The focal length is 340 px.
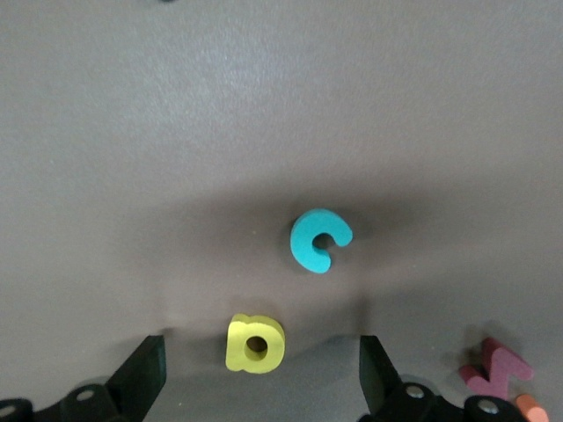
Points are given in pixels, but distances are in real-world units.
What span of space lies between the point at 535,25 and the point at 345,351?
0.151 m

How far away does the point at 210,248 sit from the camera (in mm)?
145

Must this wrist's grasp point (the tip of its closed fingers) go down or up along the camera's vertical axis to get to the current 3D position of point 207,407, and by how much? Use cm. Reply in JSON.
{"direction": "down", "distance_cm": 2.9}

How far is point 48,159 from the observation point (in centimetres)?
13.8

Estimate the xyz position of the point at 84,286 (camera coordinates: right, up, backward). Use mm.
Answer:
(-87, -31, -148)

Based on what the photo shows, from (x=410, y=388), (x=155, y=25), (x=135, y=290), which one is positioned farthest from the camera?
(x=135, y=290)

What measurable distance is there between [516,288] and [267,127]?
12.8cm

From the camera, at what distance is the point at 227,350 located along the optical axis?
14.7cm

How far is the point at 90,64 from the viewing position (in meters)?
0.131

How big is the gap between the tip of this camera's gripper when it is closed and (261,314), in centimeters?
2.3

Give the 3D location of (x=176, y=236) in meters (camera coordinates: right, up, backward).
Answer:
(-0.045, -0.009, -0.144)

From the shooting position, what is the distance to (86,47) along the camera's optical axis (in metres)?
0.130

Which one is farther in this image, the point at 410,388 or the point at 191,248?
the point at 191,248

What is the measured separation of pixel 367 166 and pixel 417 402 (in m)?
0.084

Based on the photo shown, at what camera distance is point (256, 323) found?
14.5cm

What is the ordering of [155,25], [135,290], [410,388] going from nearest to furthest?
[410,388]
[155,25]
[135,290]

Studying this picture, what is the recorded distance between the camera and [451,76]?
0.131 m

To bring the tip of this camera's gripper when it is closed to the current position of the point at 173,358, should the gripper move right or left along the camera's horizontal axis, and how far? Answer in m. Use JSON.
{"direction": "left", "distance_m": 0.040}

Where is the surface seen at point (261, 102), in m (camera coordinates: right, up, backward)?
(-0.009, 0.044, -0.133)

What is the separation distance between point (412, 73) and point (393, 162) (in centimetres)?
3.4

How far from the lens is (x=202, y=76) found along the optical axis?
0.132 m

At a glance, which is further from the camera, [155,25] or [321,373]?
[321,373]

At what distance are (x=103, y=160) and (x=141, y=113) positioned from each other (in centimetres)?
2.5

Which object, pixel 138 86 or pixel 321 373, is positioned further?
pixel 321 373

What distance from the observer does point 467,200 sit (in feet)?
0.461

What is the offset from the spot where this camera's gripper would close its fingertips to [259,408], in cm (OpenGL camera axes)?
(-0.2, -2.9, 0.5)

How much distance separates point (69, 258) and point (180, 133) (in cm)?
7.4
